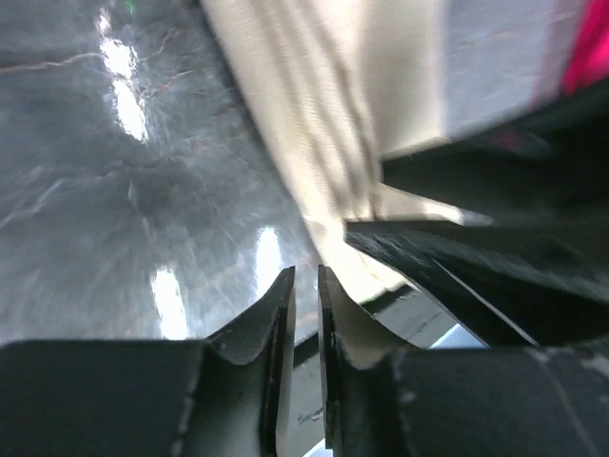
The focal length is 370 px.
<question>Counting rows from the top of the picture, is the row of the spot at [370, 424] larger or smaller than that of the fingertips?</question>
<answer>larger</answer>
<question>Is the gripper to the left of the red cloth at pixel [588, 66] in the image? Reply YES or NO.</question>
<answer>YES</answer>
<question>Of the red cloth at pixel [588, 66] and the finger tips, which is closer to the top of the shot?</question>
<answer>the red cloth at pixel [588, 66]</answer>
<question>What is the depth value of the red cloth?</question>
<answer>30.8 centimeters</answer>
